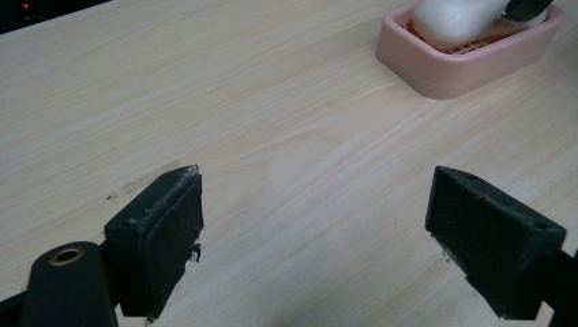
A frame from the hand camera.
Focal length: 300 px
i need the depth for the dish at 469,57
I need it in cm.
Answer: 20.3 centimeters
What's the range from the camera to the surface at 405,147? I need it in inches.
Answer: 8.0 inches
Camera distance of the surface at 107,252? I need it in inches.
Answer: 2.5 inches
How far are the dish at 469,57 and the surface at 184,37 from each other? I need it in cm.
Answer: 26.3 centimeters
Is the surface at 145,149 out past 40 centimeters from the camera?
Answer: No
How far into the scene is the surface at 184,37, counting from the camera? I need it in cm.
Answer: 30.8 centimeters
